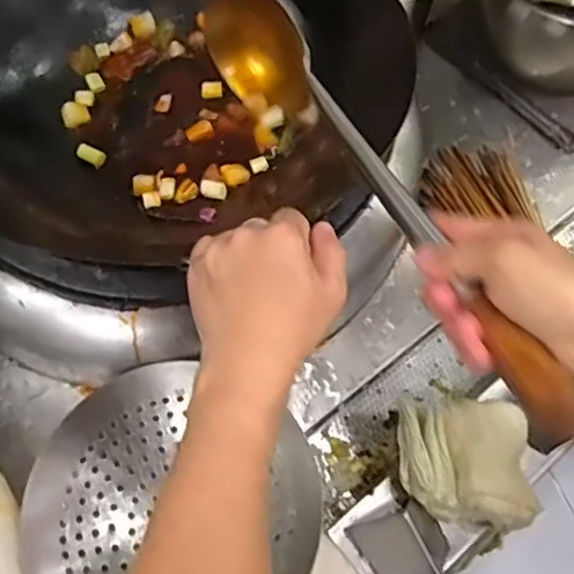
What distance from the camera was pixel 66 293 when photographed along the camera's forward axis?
0.56 m

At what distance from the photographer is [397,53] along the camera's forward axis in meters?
0.59

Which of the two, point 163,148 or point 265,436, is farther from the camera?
point 163,148

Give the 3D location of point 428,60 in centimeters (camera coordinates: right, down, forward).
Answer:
(17.9, -28.6, 83.7)

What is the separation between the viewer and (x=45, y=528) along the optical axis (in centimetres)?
53.7

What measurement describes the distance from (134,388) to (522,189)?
430 mm

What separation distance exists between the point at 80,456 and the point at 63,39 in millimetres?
415

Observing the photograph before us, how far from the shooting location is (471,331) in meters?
0.40

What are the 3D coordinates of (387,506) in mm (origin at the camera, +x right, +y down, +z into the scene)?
(82, 180, 558)

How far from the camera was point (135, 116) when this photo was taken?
0.69m

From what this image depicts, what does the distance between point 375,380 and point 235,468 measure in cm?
31.8

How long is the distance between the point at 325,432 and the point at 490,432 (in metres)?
0.16

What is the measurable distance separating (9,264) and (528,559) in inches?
43.72

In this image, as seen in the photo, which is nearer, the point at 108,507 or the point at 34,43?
the point at 108,507

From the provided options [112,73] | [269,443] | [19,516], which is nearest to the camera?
[269,443]

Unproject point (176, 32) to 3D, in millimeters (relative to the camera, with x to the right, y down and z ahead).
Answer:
(-121, -278, 713)

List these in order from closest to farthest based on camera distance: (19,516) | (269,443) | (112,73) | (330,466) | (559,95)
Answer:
(269,443) < (19,516) < (330,466) < (112,73) < (559,95)

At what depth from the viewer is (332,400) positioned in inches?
25.36

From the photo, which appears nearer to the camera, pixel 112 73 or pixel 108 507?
pixel 108 507

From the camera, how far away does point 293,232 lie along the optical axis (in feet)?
1.36

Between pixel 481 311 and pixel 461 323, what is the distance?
0.01 m

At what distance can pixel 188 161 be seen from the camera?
2.144 feet

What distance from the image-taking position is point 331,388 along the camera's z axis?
649mm
